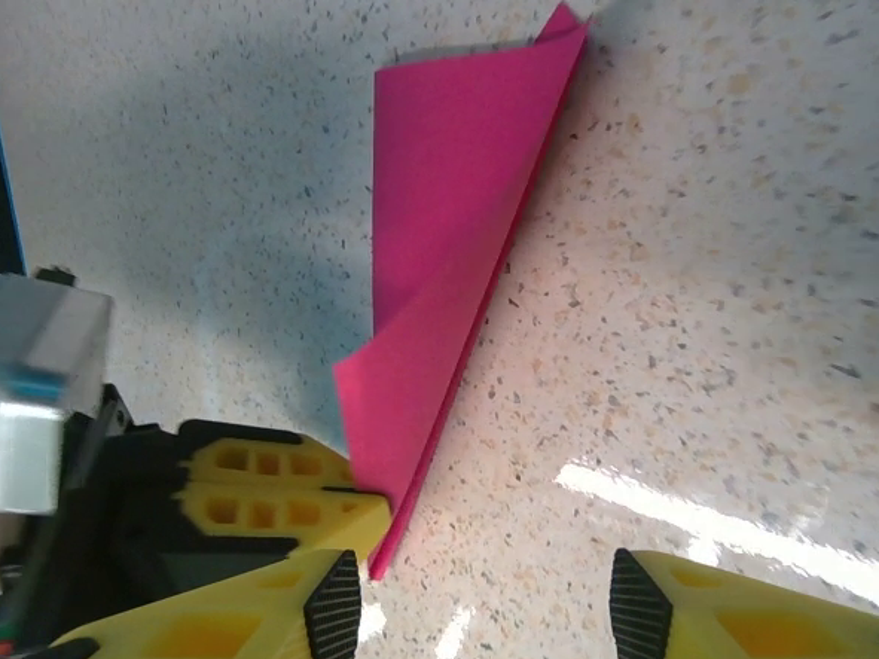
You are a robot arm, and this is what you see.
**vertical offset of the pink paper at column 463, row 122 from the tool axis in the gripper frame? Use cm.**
Shift 6.0 centimetres up.

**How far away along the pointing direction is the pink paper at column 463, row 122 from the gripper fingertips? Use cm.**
Looks like 11.3 centimetres.

